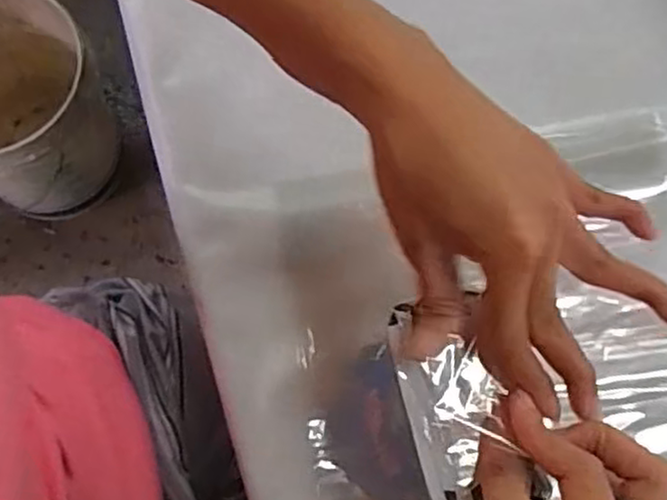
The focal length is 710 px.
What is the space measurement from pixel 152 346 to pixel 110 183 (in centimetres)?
88.5

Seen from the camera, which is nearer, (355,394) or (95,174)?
(355,394)

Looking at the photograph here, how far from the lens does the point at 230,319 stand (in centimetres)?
45.3

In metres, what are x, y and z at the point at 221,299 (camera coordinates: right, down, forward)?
(-0.073, 0.032, 0.456)

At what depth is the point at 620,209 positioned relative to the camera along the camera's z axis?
0.32m

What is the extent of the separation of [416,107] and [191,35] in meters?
0.28

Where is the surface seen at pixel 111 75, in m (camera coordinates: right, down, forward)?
(-0.456, -0.358, 1.455)

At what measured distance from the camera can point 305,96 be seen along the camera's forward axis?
479mm

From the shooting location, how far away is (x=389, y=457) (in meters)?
0.45

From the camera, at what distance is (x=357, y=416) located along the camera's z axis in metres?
0.45

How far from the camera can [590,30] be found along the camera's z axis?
515mm

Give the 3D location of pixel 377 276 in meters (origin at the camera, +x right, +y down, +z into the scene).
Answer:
(0.028, 0.017, 0.449)

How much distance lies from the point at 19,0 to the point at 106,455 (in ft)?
3.11

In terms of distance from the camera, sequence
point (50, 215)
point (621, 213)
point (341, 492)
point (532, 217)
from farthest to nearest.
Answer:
point (50, 215)
point (341, 492)
point (621, 213)
point (532, 217)

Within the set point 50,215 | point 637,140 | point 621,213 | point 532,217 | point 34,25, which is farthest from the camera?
point 50,215

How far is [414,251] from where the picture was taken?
0.955ft

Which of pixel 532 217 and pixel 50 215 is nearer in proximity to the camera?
pixel 532 217

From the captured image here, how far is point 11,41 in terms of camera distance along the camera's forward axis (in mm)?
1229

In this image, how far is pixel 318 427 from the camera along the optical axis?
1.442ft

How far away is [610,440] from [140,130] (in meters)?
1.24

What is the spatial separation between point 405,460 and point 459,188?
235 millimetres

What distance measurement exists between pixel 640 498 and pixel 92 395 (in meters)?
0.35

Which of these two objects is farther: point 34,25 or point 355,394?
point 34,25
